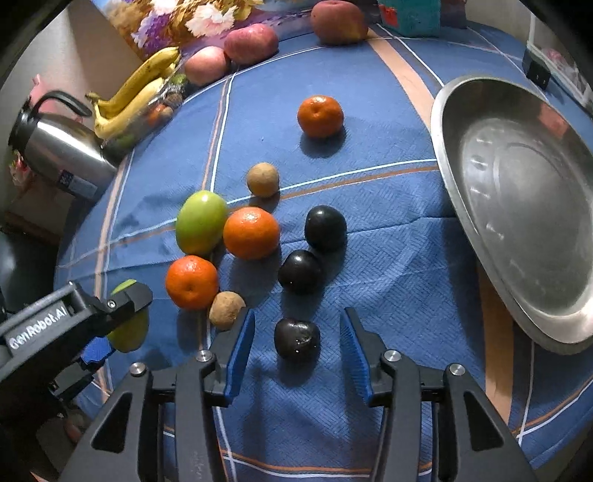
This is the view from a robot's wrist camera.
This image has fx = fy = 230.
* **z offset the lone orange at 320,115 from the mango at 128,329:** 1 inch
* **z offset the round green fruit at 201,221 from the dark plum at 297,339:** 1 inch
* **z offset the surface at 124,250 from the surface at 275,419:** 4 inches
* **the surface at 346,394 vs the surface at 155,114 farther:** the surface at 155,114
